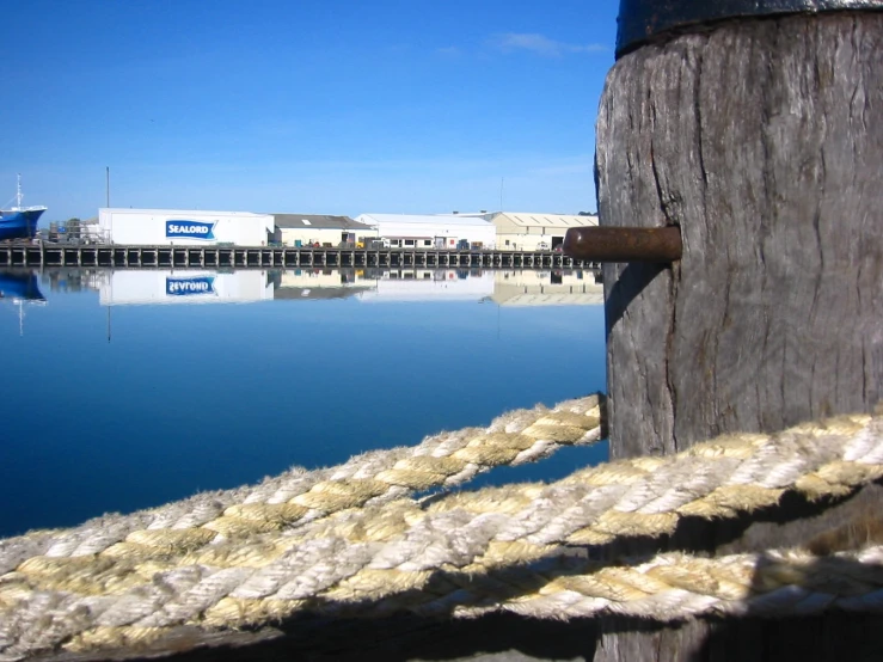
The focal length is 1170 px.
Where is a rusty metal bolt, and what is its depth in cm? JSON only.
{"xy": [624, 244], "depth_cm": 118.7}
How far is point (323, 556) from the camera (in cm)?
118.2
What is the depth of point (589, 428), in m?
1.202
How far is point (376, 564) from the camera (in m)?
1.182
